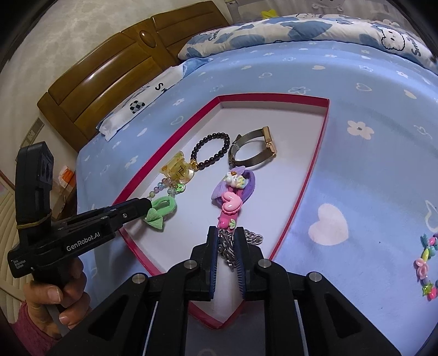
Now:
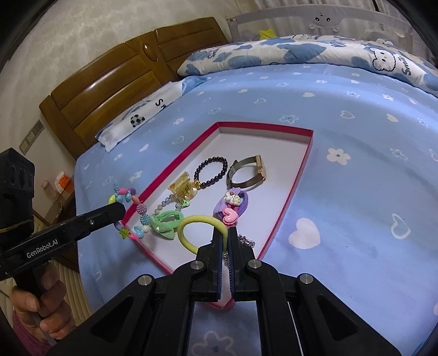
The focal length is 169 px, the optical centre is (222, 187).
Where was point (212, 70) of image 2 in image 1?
[213, 52]
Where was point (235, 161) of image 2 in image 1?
[239, 135]
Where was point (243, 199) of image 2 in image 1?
[248, 180]
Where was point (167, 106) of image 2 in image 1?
[168, 89]
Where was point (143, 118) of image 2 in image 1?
[143, 104]
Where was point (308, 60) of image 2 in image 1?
[314, 37]
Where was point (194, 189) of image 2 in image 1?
[191, 171]
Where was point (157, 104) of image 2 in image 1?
[157, 88]
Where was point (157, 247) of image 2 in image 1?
[147, 241]
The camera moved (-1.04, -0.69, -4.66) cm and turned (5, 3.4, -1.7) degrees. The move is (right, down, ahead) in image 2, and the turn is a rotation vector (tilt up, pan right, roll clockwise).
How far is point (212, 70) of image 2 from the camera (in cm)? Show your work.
Match in image 1: (213, 52)
Lens distortion: too large to triangulate
Estimated depth ≈ 95.1 cm
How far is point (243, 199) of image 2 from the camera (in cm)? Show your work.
Match in image 1: (248, 180)
Lens distortion: small
Without the rotation = (248, 180) rotated by (-5, -3.4, 1.7) degrees = (238, 195)
Disparity in x = 238 - 243 = -5 px, too small to triangulate
Estimated depth ≈ 22.0 cm
